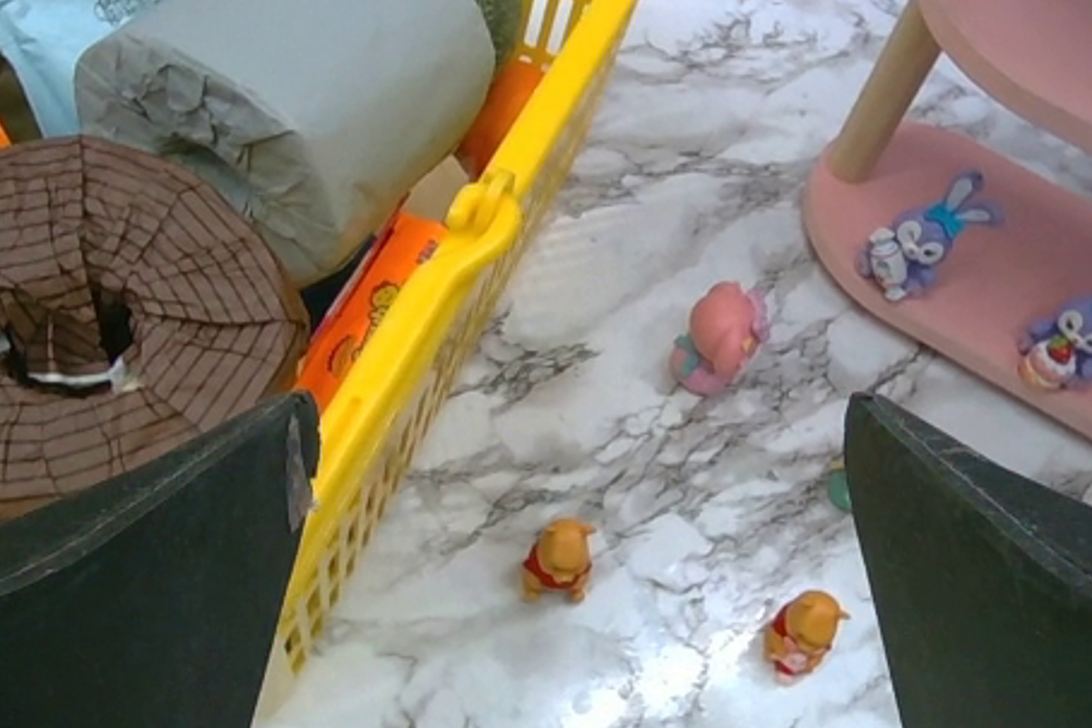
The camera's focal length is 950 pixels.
check: width of the pink toy at (x=732, y=325) < 2 centimeters? (yes/no)
no
Now find how far the pink toy at (x=732, y=325) is from the yellow-orange figurine at (x=554, y=565). Give it in cm.
15.8 centimeters
What does the pink toy at (x=732, y=325) measure lengthwise (cm)?
6.6 centimeters
